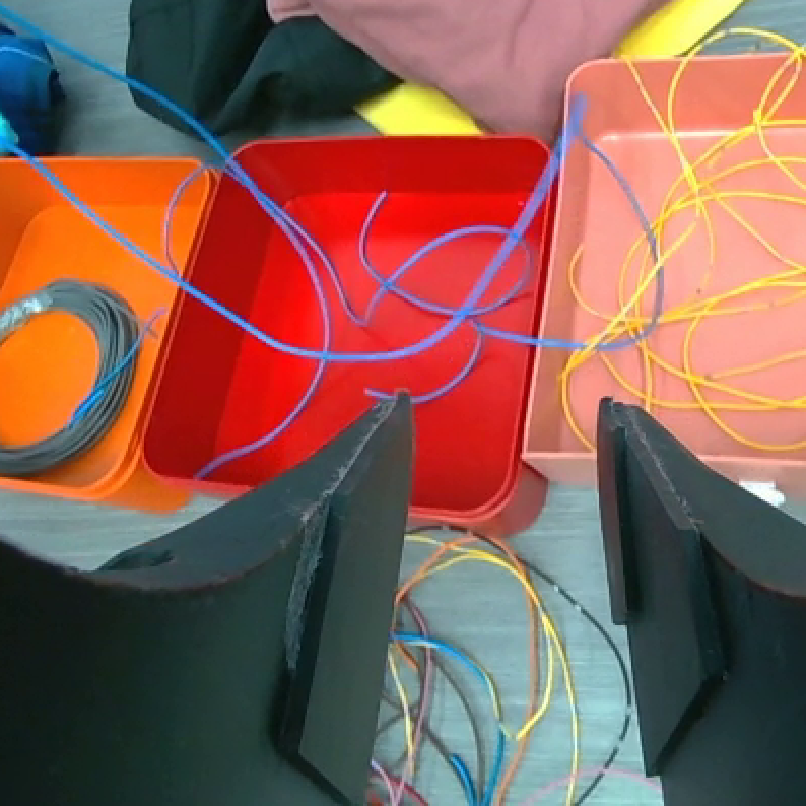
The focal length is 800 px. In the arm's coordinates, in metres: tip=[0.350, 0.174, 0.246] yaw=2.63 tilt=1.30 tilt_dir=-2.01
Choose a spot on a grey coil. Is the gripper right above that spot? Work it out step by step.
Grey coil: at (92, 301)
Going straight down, the gripper lands at: (649, 575)
Offset right in the picture ≈ -0.318 m
Offset up in the picture ≈ 0.162 m
Picture right, in the arm's axes = (cos(yaw), sin(yaw)) = (cos(2.63), sin(2.63)) = (-0.872, 0.490)
Picture up, in the arm's axes = (-sin(yaw), cos(yaw)) = (-0.490, -0.872)
Move = offset right × picture right + offset up × picture up = -0.318 × (-0.872, 0.490) + 0.162 × (-0.490, -0.872) = (0.198, -0.297) m
Goal = tip + move = (0.350, 0.174) + (0.198, -0.297) = (0.548, -0.123) m
Distance to move = √(0.198² + (-0.297)²) = 0.357 m
Lined up (within 0.02 m)? 0.357 ≥ 0.02, so no
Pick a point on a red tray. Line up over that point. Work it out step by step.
Red tray: at (226, 386)
Going straight down, the gripper lands at: (649, 575)
Offset right in the picture ≈ -0.220 m
Offset up in the picture ≈ 0.102 m
Picture right, in the arm's axes = (cos(yaw), sin(yaw)) = (cos(2.63), sin(2.63)) = (-0.872, 0.490)
Picture up, in the arm's axes = (-sin(yaw), cos(yaw)) = (-0.490, -0.872)
Move = offset right × picture right + offset up × picture up = -0.220 × (-0.872, 0.490) + 0.102 × (-0.490, -0.872) = (0.142, -0.197) m
Goal = tip + move = (0.350, 0.174) + (0.142, -0.197) = (0.492, -0.023) m
Distance to move = √(0.142² + (-0.197)²) = 0.243 m
Lined up before moving (within 0.02 m)? 0.243 ≥ 0.02, so no
